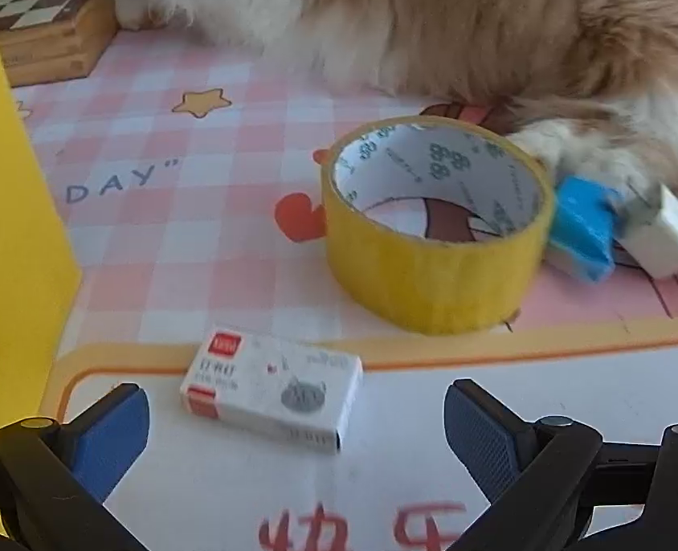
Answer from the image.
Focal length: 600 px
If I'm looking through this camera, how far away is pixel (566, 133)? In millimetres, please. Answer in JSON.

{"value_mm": 260}

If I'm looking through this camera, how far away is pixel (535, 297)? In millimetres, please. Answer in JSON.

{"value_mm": 229}

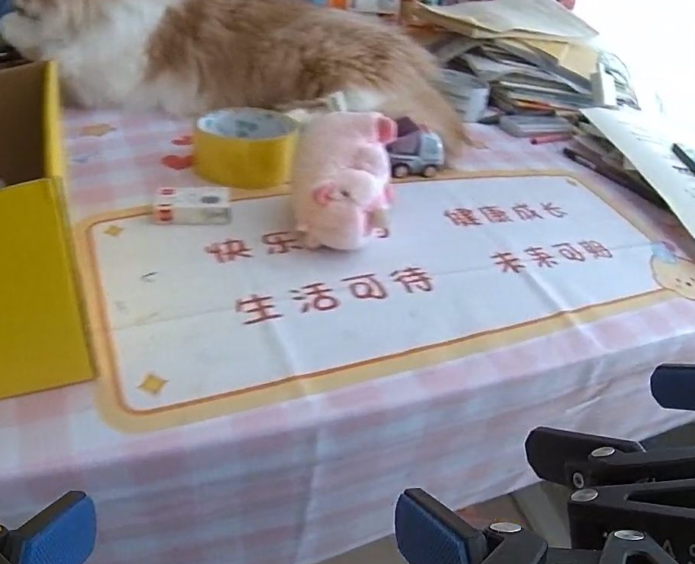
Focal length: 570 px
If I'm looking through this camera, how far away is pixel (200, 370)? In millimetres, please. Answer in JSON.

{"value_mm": 282}

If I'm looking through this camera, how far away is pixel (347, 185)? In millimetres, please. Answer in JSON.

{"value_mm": 362}

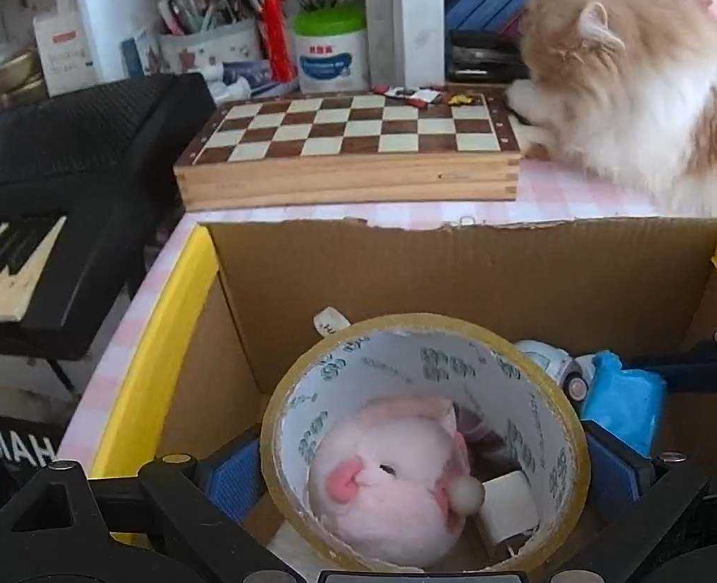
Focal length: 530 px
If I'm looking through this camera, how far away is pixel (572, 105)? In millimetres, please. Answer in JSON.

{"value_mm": 386}

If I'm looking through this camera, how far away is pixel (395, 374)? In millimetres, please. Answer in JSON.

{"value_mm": 158}

